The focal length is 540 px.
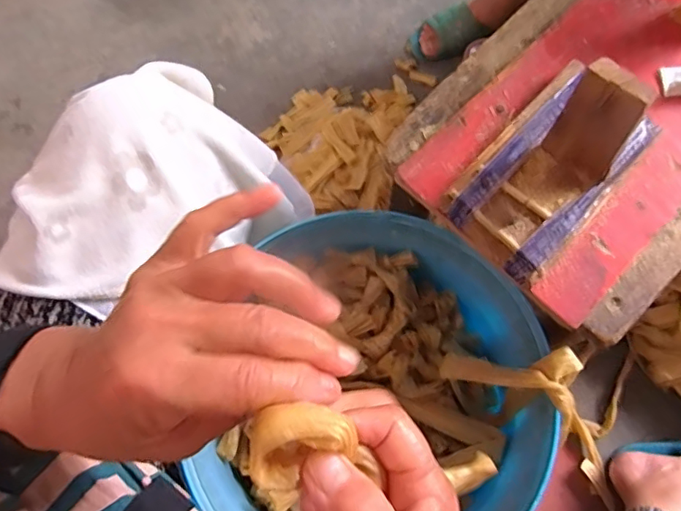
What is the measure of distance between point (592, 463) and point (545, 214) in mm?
505

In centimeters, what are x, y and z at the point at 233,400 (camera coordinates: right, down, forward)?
(-4.0, 5.5, 21.0)

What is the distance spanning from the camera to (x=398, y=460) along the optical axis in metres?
0.227

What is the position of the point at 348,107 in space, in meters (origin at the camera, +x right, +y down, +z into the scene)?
(0.014, -0.244, 0.897)

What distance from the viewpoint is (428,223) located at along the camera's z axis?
1.549 ft

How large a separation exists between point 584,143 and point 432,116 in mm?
120

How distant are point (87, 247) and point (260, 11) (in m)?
0.731

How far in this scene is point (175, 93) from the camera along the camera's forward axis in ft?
1.394

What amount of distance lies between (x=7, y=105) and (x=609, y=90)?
3.105 feet

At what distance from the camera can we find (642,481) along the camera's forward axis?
65.0 cm

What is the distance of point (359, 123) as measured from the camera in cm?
87.1

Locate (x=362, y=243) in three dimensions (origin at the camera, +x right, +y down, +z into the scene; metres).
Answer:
(0.021, -0.012, 0.522)

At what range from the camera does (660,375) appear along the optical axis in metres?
0.727

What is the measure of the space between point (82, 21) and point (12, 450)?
2.853ft

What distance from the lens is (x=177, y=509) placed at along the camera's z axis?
34.9 cm

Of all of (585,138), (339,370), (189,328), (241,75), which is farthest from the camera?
(241,75)

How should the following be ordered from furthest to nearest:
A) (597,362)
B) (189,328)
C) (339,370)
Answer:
(597,362)
(339,370)
(189,328)

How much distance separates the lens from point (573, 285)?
370mm

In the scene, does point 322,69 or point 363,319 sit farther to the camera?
point 322,69

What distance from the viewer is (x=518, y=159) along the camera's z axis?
0.375m

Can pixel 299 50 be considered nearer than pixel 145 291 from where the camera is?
No

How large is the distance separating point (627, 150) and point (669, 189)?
0.159ft

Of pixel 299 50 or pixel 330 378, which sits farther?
pixel 299 50
